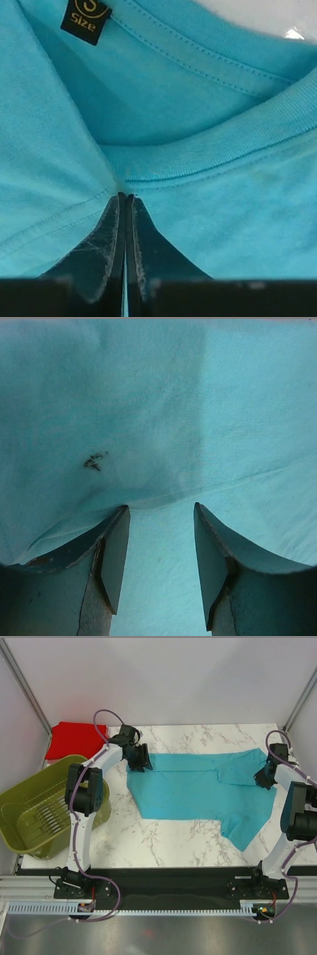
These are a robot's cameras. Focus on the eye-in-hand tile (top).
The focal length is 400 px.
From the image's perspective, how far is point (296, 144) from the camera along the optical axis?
6.06 inches

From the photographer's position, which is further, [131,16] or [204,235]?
[204,235]

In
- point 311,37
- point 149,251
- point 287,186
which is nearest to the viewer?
point 149,251

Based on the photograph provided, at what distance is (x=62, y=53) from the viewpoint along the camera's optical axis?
159 millimetres

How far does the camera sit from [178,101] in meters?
0.160

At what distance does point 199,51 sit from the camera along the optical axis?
0.491 feet

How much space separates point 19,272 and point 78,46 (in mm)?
127

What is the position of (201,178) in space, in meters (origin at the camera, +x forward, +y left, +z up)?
(0.169, -0.018, -0.008)

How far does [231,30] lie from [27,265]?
15.4cm

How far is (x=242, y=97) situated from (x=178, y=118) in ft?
0.088

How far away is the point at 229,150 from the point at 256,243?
4.5cm

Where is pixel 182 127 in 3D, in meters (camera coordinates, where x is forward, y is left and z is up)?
(0.164, -0.010, 0.013)

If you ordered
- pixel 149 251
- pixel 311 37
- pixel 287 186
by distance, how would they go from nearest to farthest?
pixel 149 251, pixel 311 37, pixel 287 186

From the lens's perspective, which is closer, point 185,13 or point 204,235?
point 185,13

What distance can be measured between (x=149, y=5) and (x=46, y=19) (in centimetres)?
4.3

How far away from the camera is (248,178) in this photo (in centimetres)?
16.6

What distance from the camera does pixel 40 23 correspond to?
15.5 cm

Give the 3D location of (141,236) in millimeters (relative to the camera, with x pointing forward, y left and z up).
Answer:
(103, 4, -20)

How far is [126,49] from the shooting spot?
6.04 inches

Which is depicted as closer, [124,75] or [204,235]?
[124,75]

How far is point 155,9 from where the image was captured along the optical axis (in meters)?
0.147

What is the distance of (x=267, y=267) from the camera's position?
18.1 centimetres

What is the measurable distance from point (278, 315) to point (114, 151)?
0.468 ft
